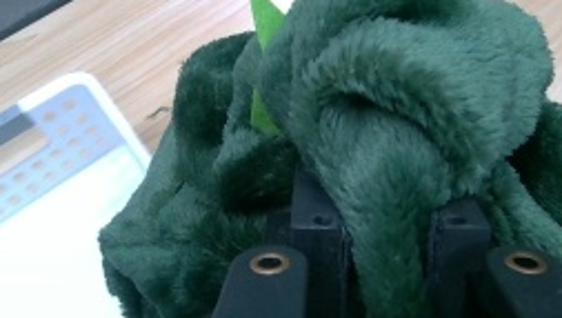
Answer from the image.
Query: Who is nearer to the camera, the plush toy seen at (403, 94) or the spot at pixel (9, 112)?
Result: plush toy seen at (403, 94)
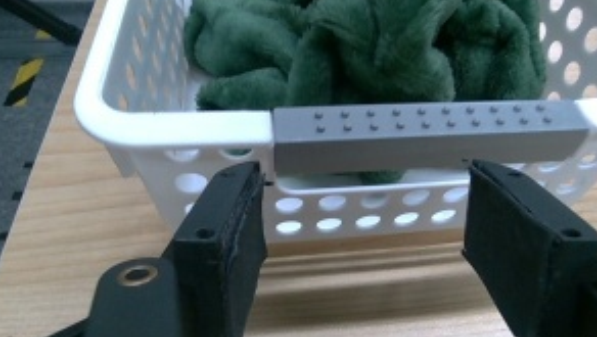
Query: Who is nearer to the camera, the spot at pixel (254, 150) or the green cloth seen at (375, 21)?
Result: spot at pixel (254, 150)
